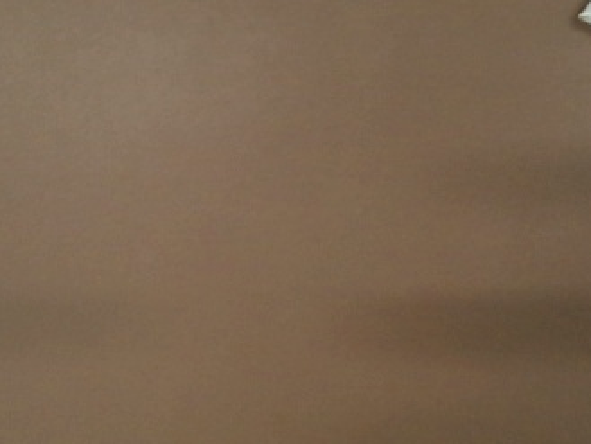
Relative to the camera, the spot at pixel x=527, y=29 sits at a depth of 43.8 centimetres.
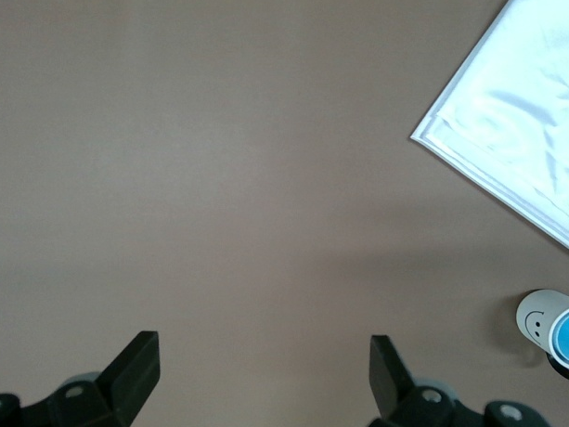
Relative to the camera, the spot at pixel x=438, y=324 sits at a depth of 60.1 centimetres.
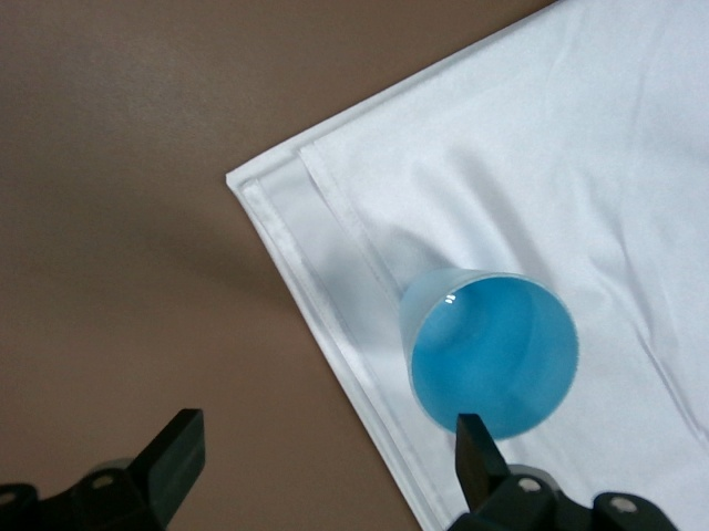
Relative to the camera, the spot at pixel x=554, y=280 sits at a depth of 26.2 centimetres.
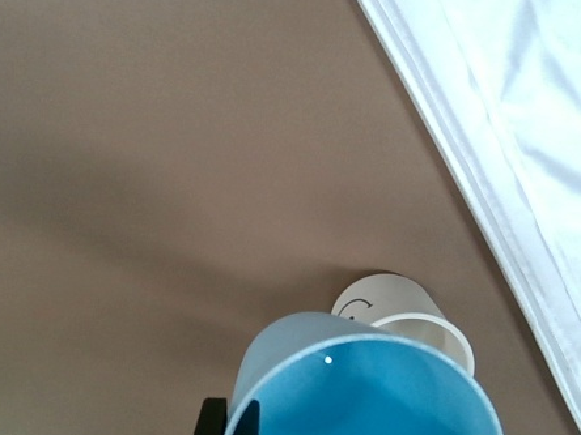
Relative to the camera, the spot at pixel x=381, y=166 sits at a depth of 40.0 centimetres.
